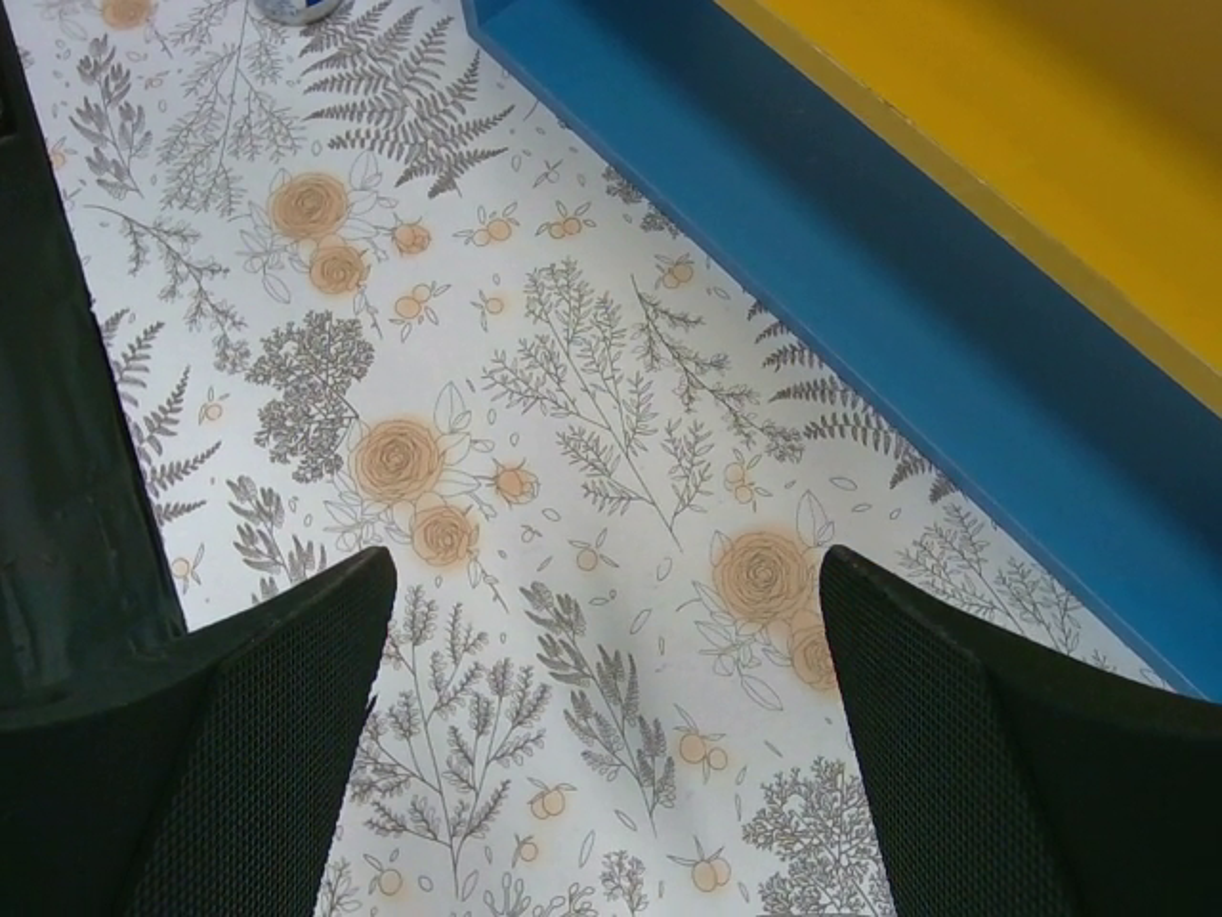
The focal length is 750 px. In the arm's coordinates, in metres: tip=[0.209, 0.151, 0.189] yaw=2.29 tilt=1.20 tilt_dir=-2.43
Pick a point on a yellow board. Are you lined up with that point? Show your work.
Yellow board: pixel (1066, 115)
Going straight down, the gripper lands at: (602, 648)
Error right in the picture ≈ 0.139 m
Error up in the picture ≈ 0.145 m
Picture right, in the arm's axes = (cos(yaw), sin(yaw)) = (cos(2.29), sin(2.29)) = (-0.659, 0.752)
Picture up, in the arm's axes = (-sin(yaw), cos(yaw)) = (-0.752, -0.659)
Move = error right · picture right + error up · picture up = 0.139 · (-0.659, 0.752) + 0.145 · (-0.752, -0.659) = (-0.201, 0.009) m
Target = tip + move = (0.209, 0.151) + (-0.201, 0.009) = (0.008, 0.160) m
Distance to move = √((-0.201)² + 0.009²) = 0.201 m
Lined up (within 0.02 m)? 0.201 ≥ 0.02, so no
